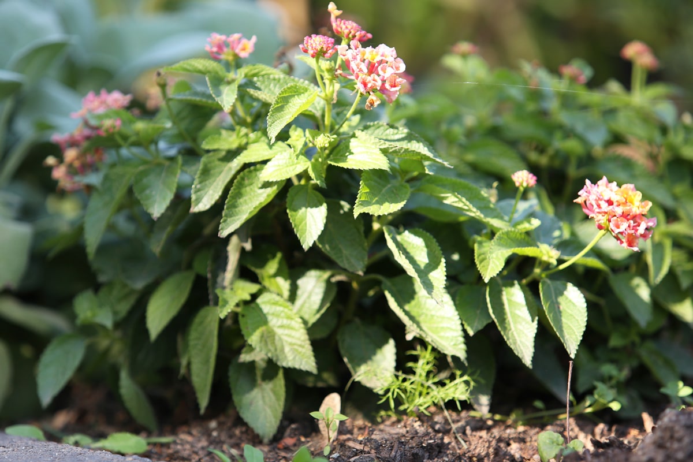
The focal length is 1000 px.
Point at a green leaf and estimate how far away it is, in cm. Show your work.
Location: (203, 351)
Opposite edges: (200, 413), (207, 306)
Size in pixels = √((207 - 200)² + (413 - 306)²) = 107 px
Actual size ≈ 6.3 cm
Depth = focal length × actual size / size in pixels = 1000 × 6.3 / 107 = 58.9 cm
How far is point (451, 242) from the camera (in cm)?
60.8
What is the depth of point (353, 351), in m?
0.584
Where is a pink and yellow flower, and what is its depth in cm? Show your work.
Location: (617, 211)
Opposite edges: (585, 186), (651, 235)
Size in pixels = √((651 - 585)² + (235 - 186)²) = 82 px
Actual size ≈ 4.3 cm
Depth = focal length × actual size / size in pixels = 1000 × 4.3 / 82 = 52.4 cm
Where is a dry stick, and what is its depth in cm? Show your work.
Location: (568, 402)
Opposite edges: (567, 443), (569, 361)
Size in pixels = √((569 - 567)² + (443 - 361)²) = 82 px
Actual size ≈ 4.3 cm
Depth = focal length × actual size / size in pixels = 1000 × 4.3 / 82 = 52.4 cm
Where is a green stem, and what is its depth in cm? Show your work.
Location: (578, 254)
Opposite edges: (541, 276), (607, 231)
Size in pixels = √((607 - 541)² + (276 - 231)²) = 80 px
Actual size ≈ 4.3 cm
Depth = focal length × actual size / size in pixels = 1000 × 4.3 / 80 = 53.8 cm
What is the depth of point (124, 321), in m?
0.657
